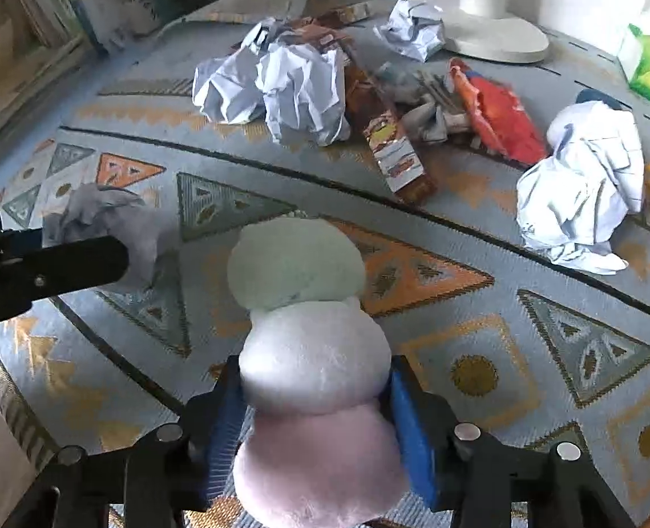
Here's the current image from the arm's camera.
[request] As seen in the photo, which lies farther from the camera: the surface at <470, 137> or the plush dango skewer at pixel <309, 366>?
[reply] surface at <470, 137>
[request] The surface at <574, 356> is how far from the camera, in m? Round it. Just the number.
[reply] 0.11
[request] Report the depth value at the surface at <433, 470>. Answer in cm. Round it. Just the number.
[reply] 7
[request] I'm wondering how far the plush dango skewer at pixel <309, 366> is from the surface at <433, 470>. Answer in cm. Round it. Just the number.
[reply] 5
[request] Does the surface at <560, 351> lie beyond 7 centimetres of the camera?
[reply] Yep.
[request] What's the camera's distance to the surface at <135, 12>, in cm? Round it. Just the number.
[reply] 37
